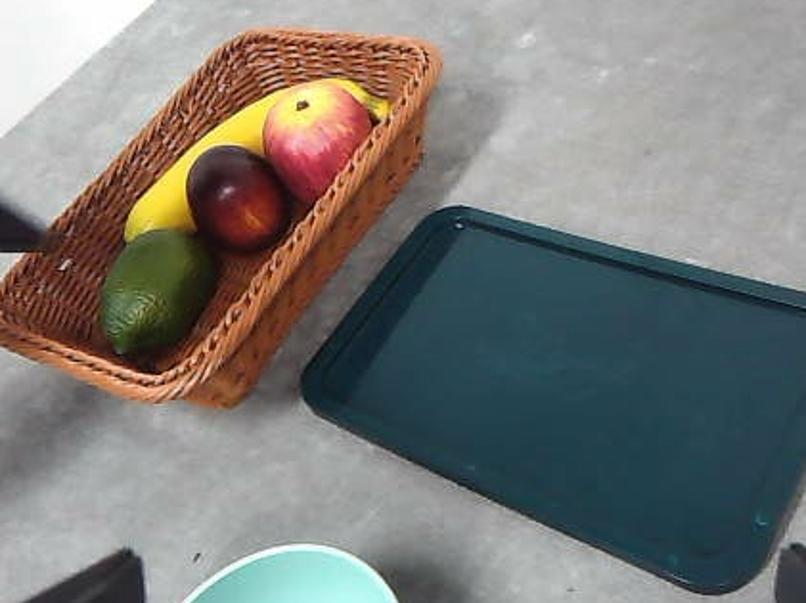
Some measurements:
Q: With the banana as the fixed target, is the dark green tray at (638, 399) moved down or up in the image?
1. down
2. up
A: 2.
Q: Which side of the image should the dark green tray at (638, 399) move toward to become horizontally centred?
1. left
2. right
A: 1.
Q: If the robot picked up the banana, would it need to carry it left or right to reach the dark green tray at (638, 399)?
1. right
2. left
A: 1.
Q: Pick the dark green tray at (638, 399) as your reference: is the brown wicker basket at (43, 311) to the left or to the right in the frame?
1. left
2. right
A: 1.
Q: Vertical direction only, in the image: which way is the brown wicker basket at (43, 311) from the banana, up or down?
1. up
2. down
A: 2.
